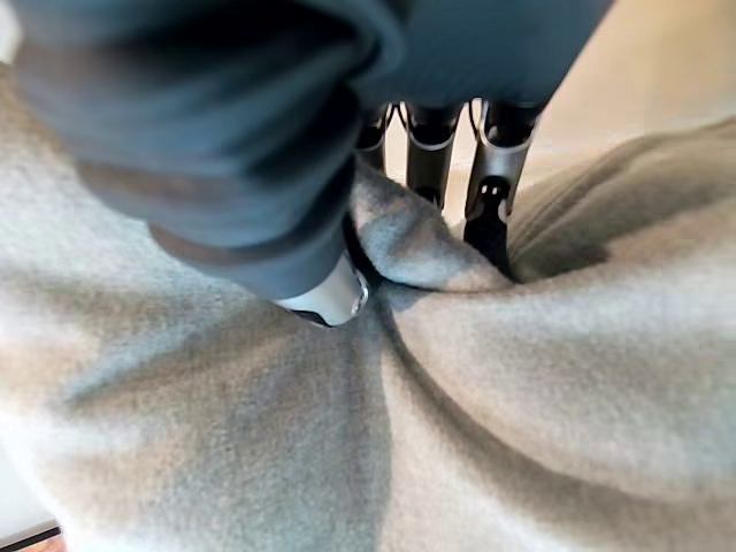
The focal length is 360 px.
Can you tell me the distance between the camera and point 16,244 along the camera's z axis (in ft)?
0.25

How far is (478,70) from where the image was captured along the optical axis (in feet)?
0.24

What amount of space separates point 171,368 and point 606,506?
102mm

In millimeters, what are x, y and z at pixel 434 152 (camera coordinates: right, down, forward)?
(30, -51, 130)

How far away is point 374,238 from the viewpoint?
88 millimetres

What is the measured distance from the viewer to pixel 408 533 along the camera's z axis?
0.09m

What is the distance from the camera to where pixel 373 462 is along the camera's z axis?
92 mm

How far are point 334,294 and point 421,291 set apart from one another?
1.01 inches

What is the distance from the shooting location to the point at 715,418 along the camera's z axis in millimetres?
78

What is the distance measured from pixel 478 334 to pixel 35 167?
99 millimetres

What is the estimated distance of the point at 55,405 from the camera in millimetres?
77

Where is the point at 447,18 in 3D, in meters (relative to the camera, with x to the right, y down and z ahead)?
(0.015, -0.043, 0.056)

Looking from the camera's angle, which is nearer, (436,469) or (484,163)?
(436,469)

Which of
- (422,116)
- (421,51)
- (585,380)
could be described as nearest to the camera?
(421,51)

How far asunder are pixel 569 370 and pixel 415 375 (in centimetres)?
3.6

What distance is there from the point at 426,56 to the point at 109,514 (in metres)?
0.11

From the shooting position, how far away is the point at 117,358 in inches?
3.12

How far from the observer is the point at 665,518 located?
0.254 ft

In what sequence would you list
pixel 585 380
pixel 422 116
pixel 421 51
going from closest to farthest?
1. pixel 421 51
2. pixel 585 380
3. pixel 422 116

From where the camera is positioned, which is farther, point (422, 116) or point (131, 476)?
point (422, 116)

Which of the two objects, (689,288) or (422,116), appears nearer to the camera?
(689,288)

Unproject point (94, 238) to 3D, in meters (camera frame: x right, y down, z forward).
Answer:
(-0.055, -0.012, 0.078)

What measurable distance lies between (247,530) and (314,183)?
72 mm
